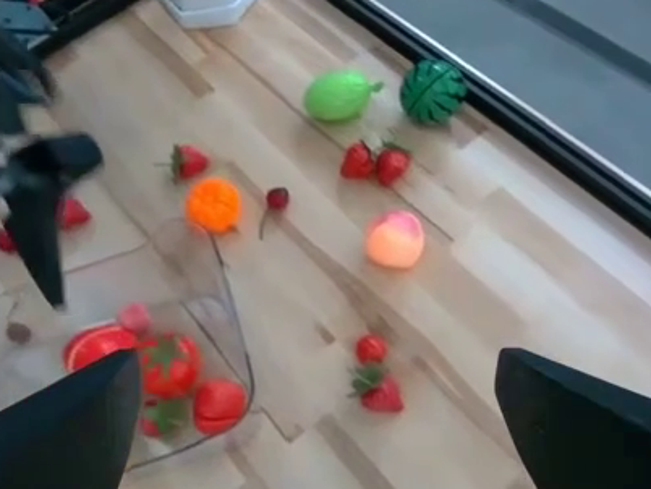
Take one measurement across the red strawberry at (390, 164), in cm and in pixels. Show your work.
Real size ≈ 3.7 cm
Opposite edges: (379, 182), (401, 149)
Apparent size = sqrt((401 - 379)^2 + (182 - 149)^2) = 40 px
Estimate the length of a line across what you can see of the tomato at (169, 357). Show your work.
Real size ≈ 5.1 cm
Opposite edges: (167, 334), (174, 396)
Apparent size = sqrt((174 - 167)^2 + (396 - 334)^2) = 62 px
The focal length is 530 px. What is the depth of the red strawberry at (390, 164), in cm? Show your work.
Distance = focal length * real size / apparent size = 530 * 3.7 / 40 = 49.0 cm
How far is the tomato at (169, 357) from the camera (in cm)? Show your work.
Distance = focal length * real size / apparent size = 530 * 5.1 / 62 = 43.6 cm
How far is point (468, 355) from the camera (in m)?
0.441
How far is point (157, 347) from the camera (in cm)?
42.6
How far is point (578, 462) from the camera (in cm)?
8.4
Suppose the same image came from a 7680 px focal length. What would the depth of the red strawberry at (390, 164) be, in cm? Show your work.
Distance = focal length * real size / apparent size = 7680 * 3.7 / 40 = 710.4 cm
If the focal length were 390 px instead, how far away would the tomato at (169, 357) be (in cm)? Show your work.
Distance = focal length * real size / apparent size = 390 * 5.1 / 62 = 32.1 cm
